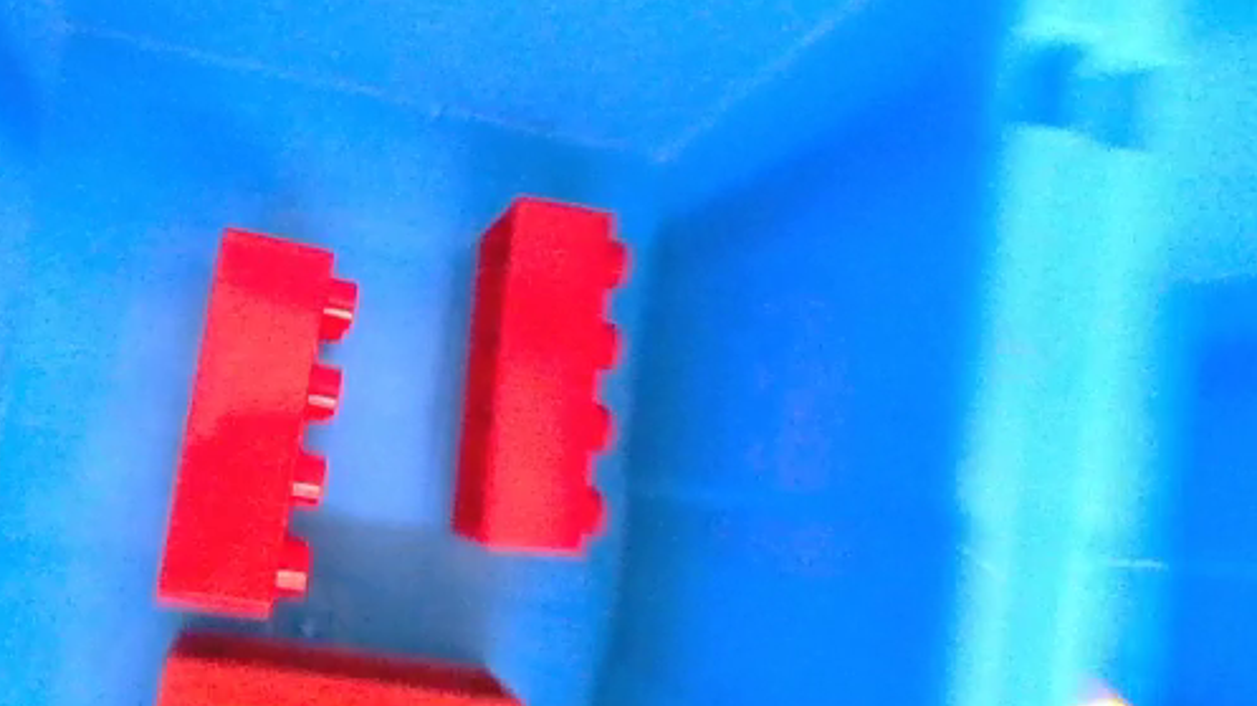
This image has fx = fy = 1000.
Would nudging the camera rightward bring the red lego at (x=233, y=557) closer to the middle of the view? No.
Which thirds line would the red lego at (x=233, y=557) have to cross the centre of the frame to reach: left or right? Right.
Would the NumPy slice img[:, img.shape[1] // 2:] include the part of the blue bin at (x=952, y=145)? Yes.
